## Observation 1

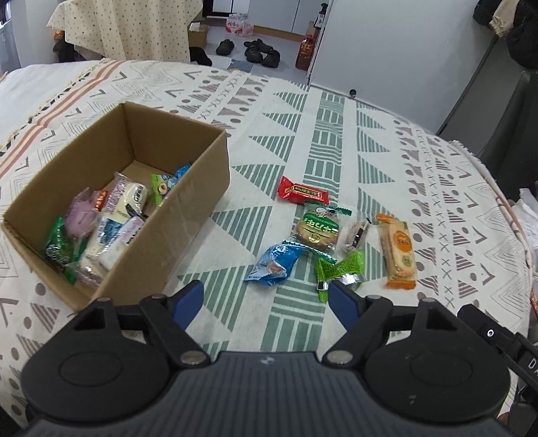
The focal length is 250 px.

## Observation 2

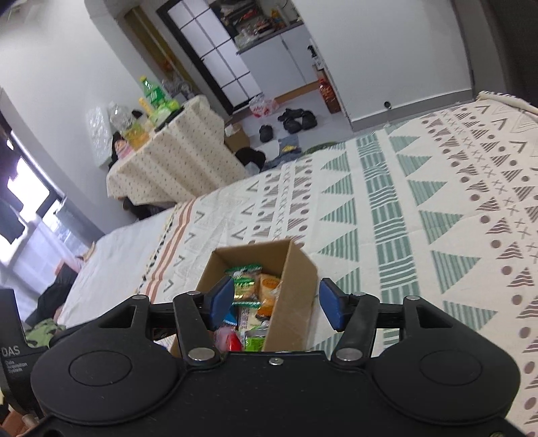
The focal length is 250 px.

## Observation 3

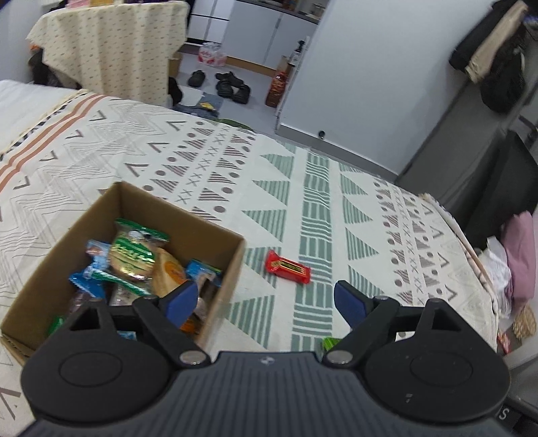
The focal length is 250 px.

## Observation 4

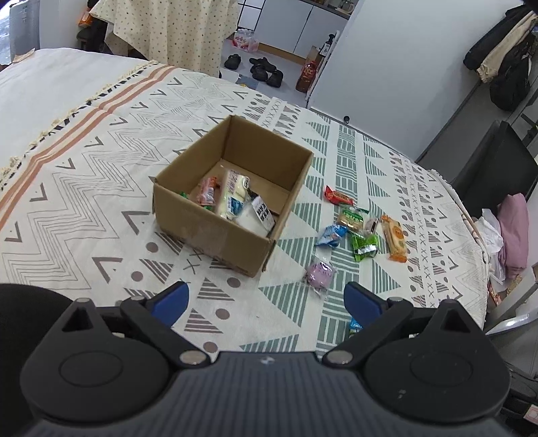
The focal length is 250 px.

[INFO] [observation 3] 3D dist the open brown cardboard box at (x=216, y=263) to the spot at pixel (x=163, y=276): 2.3 in
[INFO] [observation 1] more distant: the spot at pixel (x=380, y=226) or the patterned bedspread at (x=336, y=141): the patterned bedspread at (x=336, y=141)
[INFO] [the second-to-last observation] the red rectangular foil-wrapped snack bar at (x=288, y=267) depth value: 12.6 in
